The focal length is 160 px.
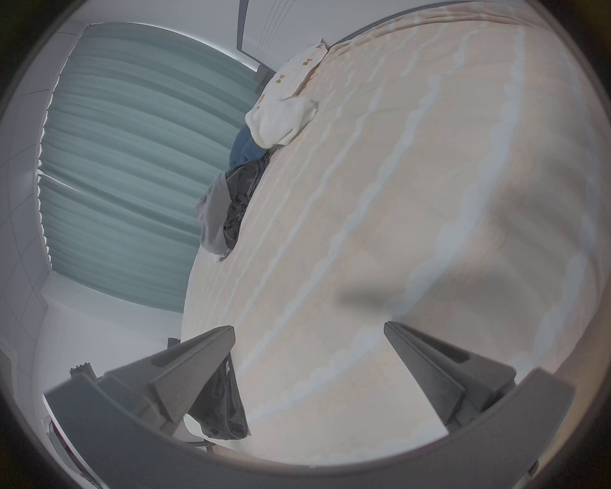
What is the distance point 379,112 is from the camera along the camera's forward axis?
15.0 centimetres

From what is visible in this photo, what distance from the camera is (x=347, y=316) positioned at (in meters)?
0.12

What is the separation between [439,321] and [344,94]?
350 millimetres

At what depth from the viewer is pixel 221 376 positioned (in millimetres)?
238

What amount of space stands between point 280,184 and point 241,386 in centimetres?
36.0

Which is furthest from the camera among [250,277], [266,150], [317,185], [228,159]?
[228,159]

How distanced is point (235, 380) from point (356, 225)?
1.022 feet

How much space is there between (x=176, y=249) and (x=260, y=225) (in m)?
1.95

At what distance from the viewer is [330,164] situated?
195mm

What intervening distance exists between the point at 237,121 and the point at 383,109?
1.54m

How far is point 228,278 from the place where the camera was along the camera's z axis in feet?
1.26

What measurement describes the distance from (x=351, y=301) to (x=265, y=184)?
0.34m

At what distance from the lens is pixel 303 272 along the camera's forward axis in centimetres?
17.5

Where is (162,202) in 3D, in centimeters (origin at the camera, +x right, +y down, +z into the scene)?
(-141.6, -41.8, 129.6)

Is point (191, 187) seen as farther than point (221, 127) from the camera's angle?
Yes

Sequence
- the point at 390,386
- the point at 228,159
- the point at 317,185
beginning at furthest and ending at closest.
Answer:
the point at 228,159
the point at 317,185
the point at 390,386

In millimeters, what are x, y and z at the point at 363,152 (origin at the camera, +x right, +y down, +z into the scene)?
(62, -97, 155)

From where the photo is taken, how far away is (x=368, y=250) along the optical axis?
4.84 inches

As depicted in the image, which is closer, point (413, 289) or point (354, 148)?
point (413, 289)

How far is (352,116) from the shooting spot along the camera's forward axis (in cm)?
19.0

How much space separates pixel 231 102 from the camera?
1.05 meters

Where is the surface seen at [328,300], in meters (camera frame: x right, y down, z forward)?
(0.020, 0.048, 0.138)

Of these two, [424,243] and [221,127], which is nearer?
[424,243]
